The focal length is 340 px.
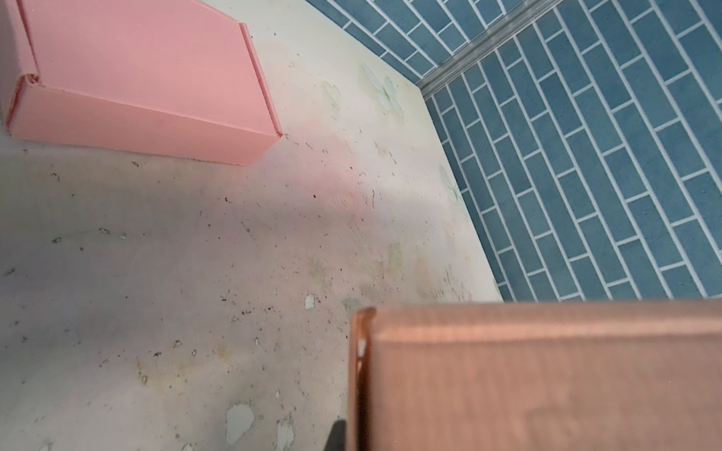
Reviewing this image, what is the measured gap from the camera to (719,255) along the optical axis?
57.4 centimetres

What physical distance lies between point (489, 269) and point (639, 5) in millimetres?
528

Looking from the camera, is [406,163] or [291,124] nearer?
[291,124]

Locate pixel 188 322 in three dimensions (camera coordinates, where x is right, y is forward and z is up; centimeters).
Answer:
(-10.4, 20.4, -5.5)

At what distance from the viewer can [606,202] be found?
66.6 centimetres

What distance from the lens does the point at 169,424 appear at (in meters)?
0.177

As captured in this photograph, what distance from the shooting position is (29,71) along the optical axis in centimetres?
15.1

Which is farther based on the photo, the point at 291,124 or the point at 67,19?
the point at 291,124

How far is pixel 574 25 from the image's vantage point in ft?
2.313

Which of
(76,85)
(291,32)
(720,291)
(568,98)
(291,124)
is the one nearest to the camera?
(76,85)

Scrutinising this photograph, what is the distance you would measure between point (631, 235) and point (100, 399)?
0.791 metres

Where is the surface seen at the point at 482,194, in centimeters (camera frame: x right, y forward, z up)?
(28.2, 80.4, 6.3)

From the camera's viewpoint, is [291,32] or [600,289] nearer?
[291,32]

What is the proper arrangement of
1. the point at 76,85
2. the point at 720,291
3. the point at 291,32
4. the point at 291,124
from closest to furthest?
the point at 76,85 → the point at 291,124 → the point at 291,32 → the point at 720,291

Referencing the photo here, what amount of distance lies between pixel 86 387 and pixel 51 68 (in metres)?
0.139

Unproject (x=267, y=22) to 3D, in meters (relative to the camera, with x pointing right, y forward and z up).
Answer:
(-0.111, 0.406, 0.220)

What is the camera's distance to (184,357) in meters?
0.195

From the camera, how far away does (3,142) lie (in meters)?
0.170

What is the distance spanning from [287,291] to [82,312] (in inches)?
5.18

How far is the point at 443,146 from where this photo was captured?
2.833ft

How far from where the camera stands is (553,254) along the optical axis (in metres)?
0.716

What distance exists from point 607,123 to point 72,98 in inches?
31.59

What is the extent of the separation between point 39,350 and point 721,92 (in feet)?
2.933
